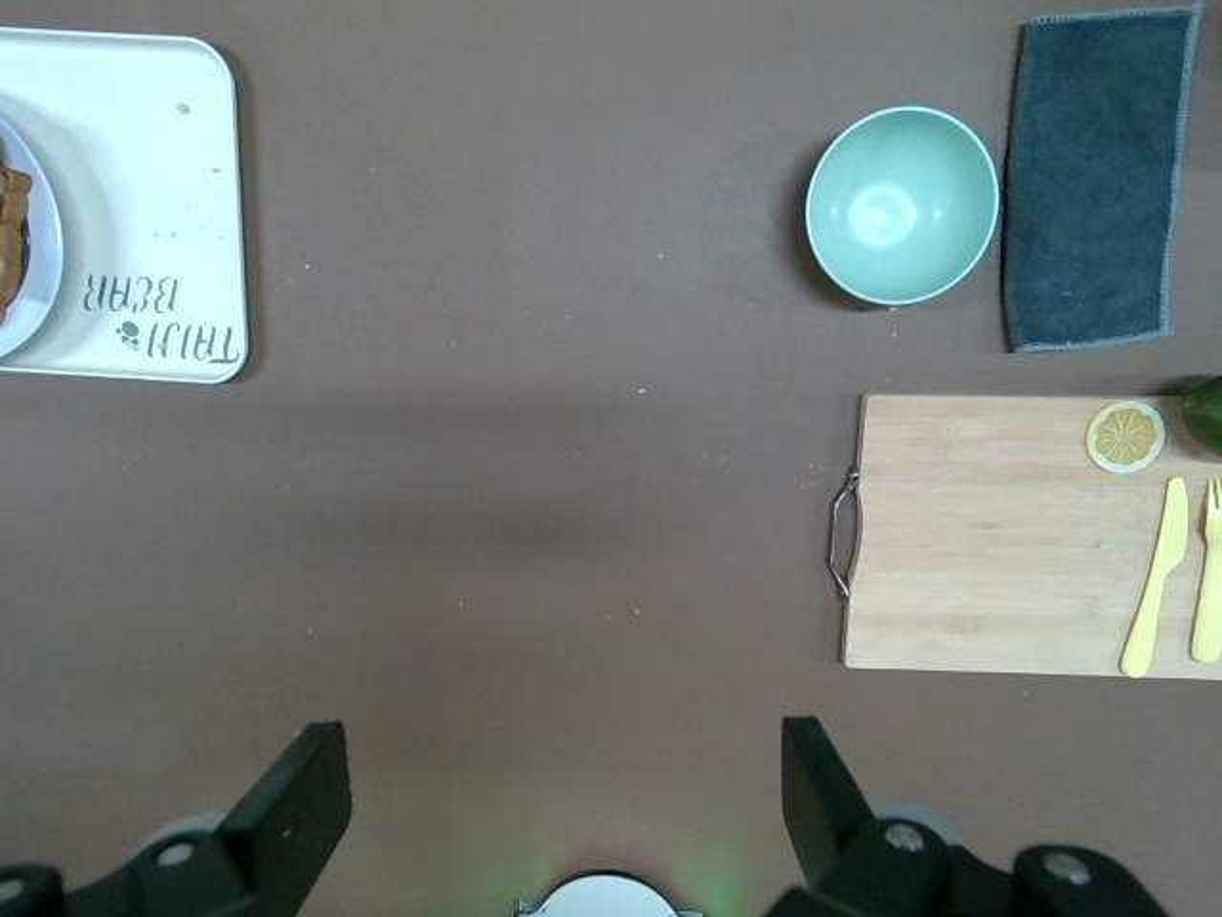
[INFO] the slice at 1127,434 measured width: 6 cm
[INFO] distance from camera to the cutting board: 61 cm
[INFO] sensor-to-tray at 125,119 distance: 59 cm
[INFO] the plate at 27,314 depth estimate: 62 cm
[INFO] the slice at 1127,434 observed depth: 58 cm
